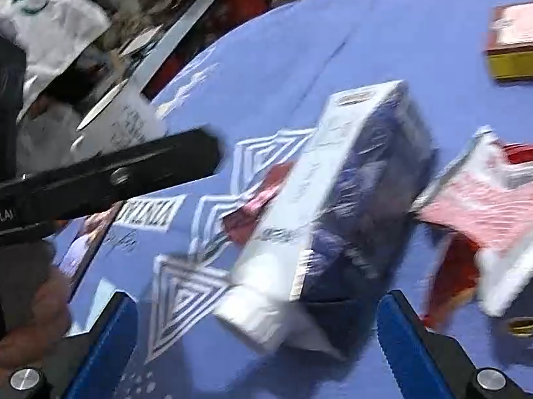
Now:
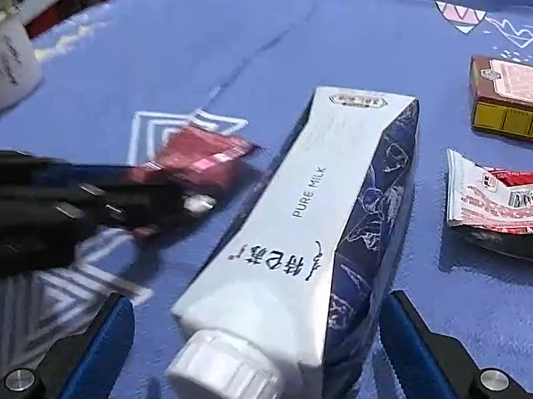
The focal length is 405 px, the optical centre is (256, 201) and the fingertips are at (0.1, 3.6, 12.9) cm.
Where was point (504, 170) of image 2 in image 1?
[518, 145]
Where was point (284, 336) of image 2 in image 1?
[280, 284]
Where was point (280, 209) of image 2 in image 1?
[286, 199]
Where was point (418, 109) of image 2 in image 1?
[403, 89]
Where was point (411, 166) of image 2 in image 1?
[402, 142]
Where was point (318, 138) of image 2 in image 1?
[318, 139]
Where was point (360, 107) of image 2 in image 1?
[355, 103]
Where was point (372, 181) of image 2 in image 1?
[350, 164]
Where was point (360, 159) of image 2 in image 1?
[343, 148]
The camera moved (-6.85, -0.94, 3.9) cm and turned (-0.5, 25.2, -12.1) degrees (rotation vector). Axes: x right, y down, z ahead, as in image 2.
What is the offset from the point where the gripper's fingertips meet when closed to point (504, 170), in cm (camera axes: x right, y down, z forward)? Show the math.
Same point in image 1: (518, 145)
Lens distortion: large, but it has little effect on this depth
With the camera's turn undone = (518, 145) rotated by (0.5, -25.2, 12.1) degrees = (317, 181)
Disparity in x = 317 - 504 = -187 px
Pixels from centre = 317 - 256 = 61 px
Depth = (focal length * move right - pixels from centre * move ahead) / disparity = (405 * (-6.85) - 61 * 3.9) / (-187) = (-2774.25 - 237.9) / (-187) = -3012.15 / (-187) = 16.1 cm
Right of the camera ≈ 11.5 cm
Down from the camera ≈ -1.5 cm
Offset = (right, down, depth) - fingertips = (11.5, -1.5, 16.1) - (0.1, 3.6, 12.9) = (11.4, -5.1, 3.2) cm
Would the fingertips close on that exact spot? no
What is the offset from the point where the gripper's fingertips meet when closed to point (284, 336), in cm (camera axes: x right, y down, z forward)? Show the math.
Same point in image 1: (280, 284)
Lens distortion: small
With the camera's turn undone = (280, 284) rotated by (0.5, -25.2, 12.1) degrees = (75, 271)
Disparity in x = 75 - 284 = -209 px
Pixels from centre = 75 - 256 = -181 px
Depth = (focal length * move right - pixels from centre * move ahead) / disparity = (405 * (-6.85) - (-181) * 3.9) / (-209) = (-2774.25 - (-705.9)) / (-209) = -2068.35 / (-209) = 9.9 cm
Right of the camera = (x - centre x) * depth / focal length = (284 - 256) * 9.9 / 405 = 0.7 cm
Down from the camera = (y - centre y) * depth / focal length = (336 - 201) * 9.9 / 405 = 3.3 cm
Offset = (right, down, depth) - fingertips = (0.7, 3.3, 9.9) - (0.1, 3.6, 12.9) = (0.6, -0.3, -3.0) cm
Would the fingertips close on that exact spot? maybe
